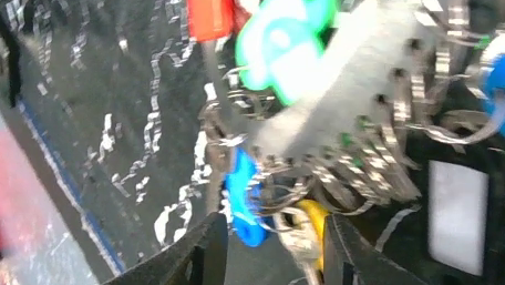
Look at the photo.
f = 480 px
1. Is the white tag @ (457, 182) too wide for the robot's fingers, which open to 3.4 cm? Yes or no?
No
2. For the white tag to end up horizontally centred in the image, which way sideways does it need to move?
left
